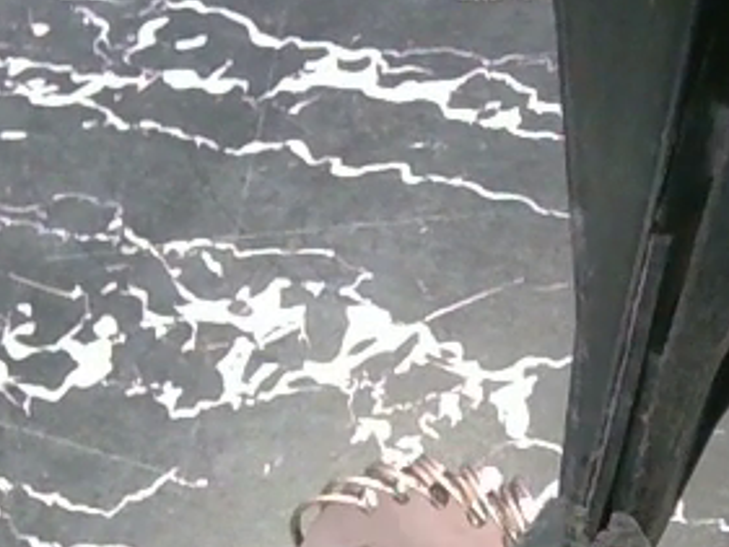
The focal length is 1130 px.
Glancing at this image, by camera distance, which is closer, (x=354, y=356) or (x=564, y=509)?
(x=564, y=509)

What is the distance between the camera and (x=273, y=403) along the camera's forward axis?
0.316 meters

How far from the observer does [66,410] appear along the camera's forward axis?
0.338m

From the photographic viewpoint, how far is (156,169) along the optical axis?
395 millimetres

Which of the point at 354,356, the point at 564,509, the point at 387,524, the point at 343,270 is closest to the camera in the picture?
the point at 564,509

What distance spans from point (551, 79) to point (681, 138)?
24.8cm

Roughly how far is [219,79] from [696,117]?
0.307 meters

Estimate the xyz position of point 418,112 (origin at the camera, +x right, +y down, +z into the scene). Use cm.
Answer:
(1.9, -5.2, 37.7)

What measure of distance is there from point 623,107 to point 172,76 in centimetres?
31.7

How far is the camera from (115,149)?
0.409 meters

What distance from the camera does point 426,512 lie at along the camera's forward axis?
18.2cm

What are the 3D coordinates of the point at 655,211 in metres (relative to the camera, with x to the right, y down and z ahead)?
(0.035, -0.008, 0.131)

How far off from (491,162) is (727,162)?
0.753 ft

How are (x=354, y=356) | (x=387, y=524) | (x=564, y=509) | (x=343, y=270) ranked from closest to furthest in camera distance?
(x=564, y=509), (x=387, y=524), (x=354, y=356), (x=343, y=270)

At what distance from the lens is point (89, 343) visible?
1.153 ft

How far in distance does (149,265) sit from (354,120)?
8.0 cm

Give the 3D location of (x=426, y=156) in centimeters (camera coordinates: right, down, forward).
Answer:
(2.1, -3.6, 36.2)

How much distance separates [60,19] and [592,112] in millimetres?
373

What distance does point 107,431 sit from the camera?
32.7cm

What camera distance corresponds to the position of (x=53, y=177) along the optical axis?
0.408 metres

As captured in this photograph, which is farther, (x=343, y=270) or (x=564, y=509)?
(x=343, y=270)

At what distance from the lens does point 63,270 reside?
1.232 ft

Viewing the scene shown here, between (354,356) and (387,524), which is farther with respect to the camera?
(354,356)
